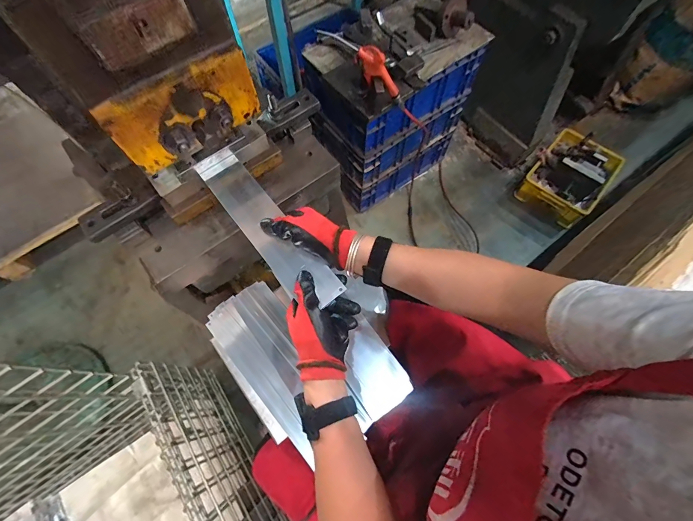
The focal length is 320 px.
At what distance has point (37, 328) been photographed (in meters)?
1.139

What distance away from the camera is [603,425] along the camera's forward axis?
22.7 cm

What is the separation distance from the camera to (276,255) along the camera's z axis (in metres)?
0.447

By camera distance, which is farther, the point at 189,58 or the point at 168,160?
the point at 168,160

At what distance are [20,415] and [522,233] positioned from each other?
59.21 inches

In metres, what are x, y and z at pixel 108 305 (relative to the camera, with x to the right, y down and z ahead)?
(-0.858, 0.161, 1.168)

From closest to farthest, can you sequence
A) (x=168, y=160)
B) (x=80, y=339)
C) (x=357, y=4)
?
(x=168, y=160)
(x=80, y=339)
(x=357, y=4)

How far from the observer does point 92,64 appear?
290mm

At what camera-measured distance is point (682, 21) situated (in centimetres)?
97.5

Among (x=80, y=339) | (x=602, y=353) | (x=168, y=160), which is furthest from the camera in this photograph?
(x=80, y=339)

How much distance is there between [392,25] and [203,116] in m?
0.822

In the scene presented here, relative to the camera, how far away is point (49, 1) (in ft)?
0.812

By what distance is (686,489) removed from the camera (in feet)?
0.566

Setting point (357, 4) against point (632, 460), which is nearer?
point (632, 460)

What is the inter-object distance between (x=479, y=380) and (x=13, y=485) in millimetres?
966

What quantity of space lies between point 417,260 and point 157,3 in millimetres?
360

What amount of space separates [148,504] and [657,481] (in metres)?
1.093

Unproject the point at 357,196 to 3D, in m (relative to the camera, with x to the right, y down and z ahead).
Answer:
(0.042, -0.247, 1.250)

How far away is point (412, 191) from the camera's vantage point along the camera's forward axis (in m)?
1.371

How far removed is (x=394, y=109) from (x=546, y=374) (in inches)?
29.34

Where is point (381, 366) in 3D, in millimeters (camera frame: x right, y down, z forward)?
(61, 182, 555)

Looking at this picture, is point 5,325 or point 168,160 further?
point 5,325

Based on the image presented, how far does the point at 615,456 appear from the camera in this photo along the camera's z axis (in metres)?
0.213
